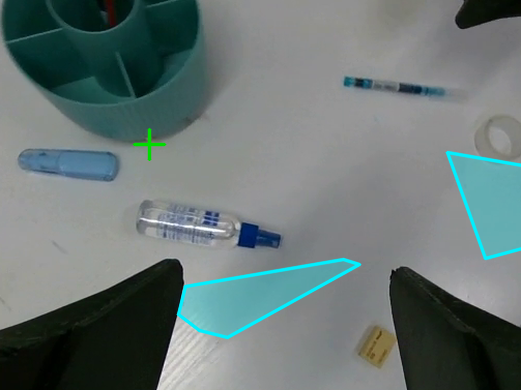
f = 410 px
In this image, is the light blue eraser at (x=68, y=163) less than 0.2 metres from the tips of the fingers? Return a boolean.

False

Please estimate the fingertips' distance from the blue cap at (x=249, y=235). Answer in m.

0.226 metres.

